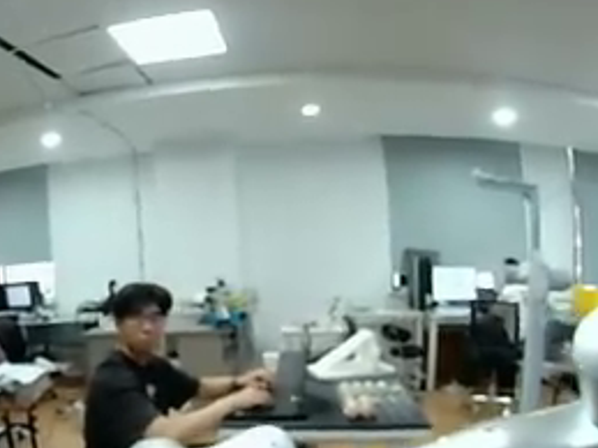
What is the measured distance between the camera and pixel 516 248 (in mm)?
5238

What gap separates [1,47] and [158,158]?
8.994ft

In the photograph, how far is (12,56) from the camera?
98.88 inches

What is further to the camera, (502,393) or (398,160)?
(398,160)

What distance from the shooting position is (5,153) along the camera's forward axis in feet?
14.18

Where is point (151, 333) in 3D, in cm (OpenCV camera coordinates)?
(-49.5, 36.8, 156.9)

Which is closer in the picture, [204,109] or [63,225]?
[204,109]

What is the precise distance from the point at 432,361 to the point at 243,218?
2.38m

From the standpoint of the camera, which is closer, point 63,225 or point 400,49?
point 400,49

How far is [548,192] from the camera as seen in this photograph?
5316mm

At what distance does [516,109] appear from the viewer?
13.398ft

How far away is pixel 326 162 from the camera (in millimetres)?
5191

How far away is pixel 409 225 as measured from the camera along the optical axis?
520.7 cm

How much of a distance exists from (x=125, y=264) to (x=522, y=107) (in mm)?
4293

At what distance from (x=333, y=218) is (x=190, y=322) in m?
2.07

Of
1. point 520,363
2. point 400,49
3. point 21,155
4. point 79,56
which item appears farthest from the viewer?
point 21,155

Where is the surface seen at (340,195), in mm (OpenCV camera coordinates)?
(444, -310, 5184)

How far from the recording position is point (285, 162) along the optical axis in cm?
516.3

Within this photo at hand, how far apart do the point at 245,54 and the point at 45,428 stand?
317.3 cm

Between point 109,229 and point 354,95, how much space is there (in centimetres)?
297.1

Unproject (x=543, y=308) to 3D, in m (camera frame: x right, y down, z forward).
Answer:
(1.101, 0.292, 1.966)

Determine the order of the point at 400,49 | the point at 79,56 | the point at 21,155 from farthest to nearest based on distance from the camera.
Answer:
1. the point at 21,155
2. the point at 400,49
3. the point at 79,56

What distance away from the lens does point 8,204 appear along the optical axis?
16.450 feet
